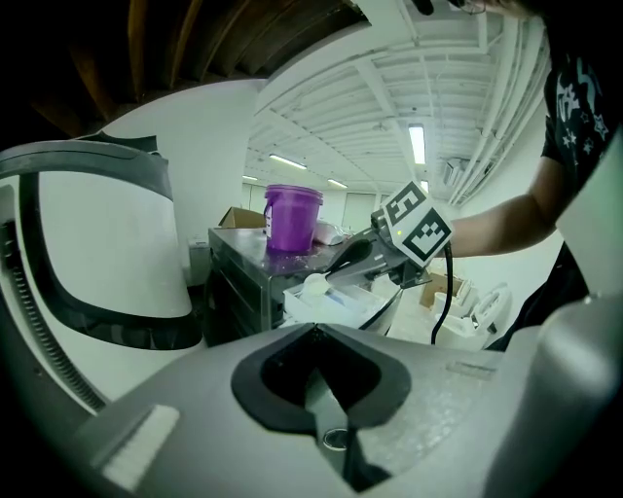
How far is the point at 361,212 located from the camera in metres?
5.442

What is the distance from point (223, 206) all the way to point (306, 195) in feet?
4.608

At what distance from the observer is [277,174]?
15.627ft

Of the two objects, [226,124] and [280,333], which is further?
[226,124]

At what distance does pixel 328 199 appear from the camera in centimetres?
588.8

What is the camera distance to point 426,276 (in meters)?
0.198

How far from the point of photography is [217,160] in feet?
3.751

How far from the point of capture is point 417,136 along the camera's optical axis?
1.376 meters

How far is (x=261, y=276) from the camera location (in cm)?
24.0

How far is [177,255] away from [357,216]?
228.41 inches

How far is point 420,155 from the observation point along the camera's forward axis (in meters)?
1.780

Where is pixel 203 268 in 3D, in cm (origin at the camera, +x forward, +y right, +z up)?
(96.0, -82.3, -13.9)

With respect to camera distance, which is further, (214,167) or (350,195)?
(350,195)

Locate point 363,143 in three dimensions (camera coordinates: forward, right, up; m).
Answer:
(2.425, 0.997, 2.112)

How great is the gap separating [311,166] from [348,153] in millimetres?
1456

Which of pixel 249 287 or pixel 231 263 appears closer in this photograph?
pixel 249 287

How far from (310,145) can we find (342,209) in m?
3.208
